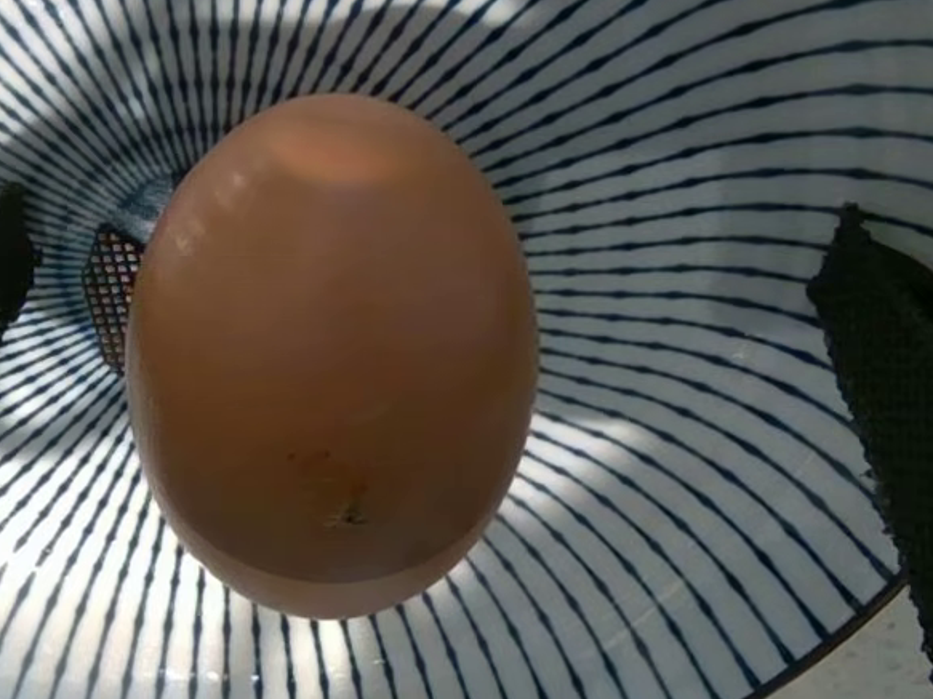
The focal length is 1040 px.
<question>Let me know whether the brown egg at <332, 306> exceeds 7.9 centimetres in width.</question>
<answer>No</answer>
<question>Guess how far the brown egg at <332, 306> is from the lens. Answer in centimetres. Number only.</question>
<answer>9.6</answer>
